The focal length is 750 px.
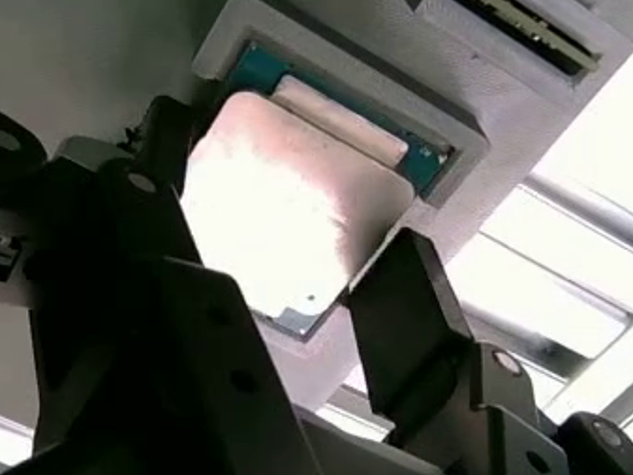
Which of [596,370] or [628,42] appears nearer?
[628,42]

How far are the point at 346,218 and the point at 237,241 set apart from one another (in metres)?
0.02

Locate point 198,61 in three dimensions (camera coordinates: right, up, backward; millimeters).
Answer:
(-22, 33, -136)

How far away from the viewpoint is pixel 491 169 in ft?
0.54

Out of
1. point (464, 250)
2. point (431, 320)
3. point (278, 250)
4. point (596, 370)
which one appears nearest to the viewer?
point (431, 320)

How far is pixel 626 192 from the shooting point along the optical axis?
17.8 cm

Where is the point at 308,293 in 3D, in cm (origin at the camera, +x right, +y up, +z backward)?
(-0.2, -1.2, -16.2)

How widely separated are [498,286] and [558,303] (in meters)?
0.02

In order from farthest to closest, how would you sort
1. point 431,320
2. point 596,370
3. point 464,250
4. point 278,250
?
point 596,370
point 464,250
point 278,250
point 431,320

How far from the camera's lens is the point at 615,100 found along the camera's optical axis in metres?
0.17

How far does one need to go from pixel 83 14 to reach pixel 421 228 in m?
0.09

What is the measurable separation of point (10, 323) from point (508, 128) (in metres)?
0.13

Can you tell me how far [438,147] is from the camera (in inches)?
5.88

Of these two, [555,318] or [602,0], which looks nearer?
[602,0]

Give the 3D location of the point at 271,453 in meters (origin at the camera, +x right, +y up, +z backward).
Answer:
(-0.005, -0.021, -0.073)

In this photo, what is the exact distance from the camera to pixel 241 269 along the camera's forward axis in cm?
15.6

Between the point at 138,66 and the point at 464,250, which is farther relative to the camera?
the point at 464,250

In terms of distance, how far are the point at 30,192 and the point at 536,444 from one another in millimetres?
77

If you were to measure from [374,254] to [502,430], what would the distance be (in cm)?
6.3

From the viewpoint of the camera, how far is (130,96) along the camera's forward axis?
0.15 meters

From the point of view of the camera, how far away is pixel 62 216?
0.345ft

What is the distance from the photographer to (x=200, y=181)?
0.14 metres

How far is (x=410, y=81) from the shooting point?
0.15 metres
